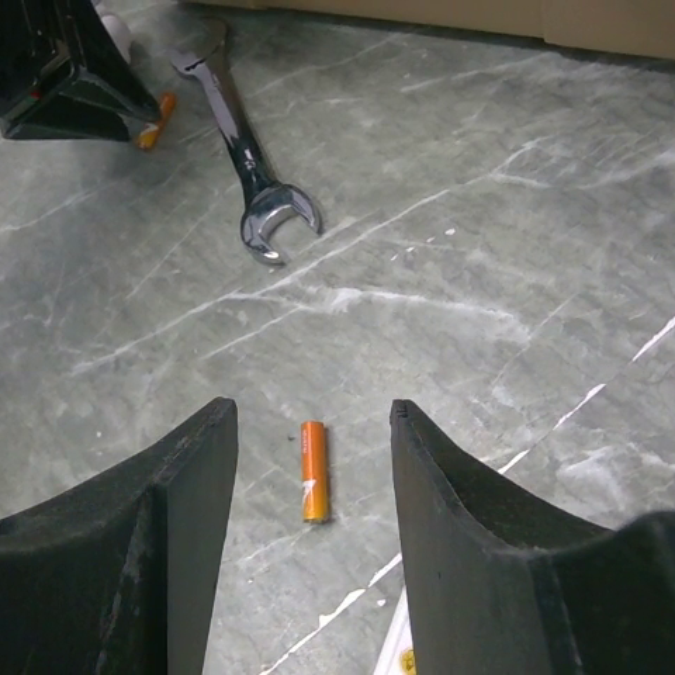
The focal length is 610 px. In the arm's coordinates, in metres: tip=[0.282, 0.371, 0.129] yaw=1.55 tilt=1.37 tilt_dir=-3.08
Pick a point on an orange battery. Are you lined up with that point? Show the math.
Orange battery: pixel (317, 509)
Going straight down, the gripper lands at: (428, 507)
Error right in the picture ≈ -0.045 m
Error up in the picture ≈ 0.000 m
Picture right, in the arm's axes = (cos(yaw), sin(yaw)) = (cos(1.55), sin(1.55)) = (0.021, 1.000)
Picture up, in the arm's axes = (-sin(yaw), cos(yaw)) = (-1.000, 0.021)
Move = error right × picture right + error up × picture up = -0.045 × (0.021, 1.000) + 0.000 × (-1.000, 0.021) = (-0.001, -0.045) m
Goal = tip + move = (0.282, 0.371) + (-0.001, -0.045) = (0.281, 0.326) m
Length of the move = √((-0.001)² + (-0.045)²) = 0.045 m
Lined up (within 0.02 m)? 0.045 ≥ 0.02, so no
